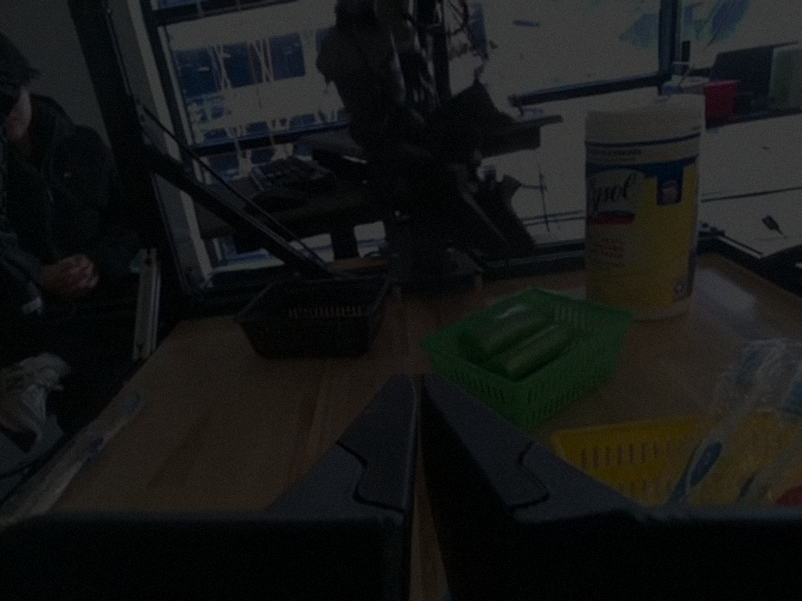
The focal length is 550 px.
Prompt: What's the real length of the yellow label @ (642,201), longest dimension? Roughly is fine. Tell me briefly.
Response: 14 centimetres, roughly.

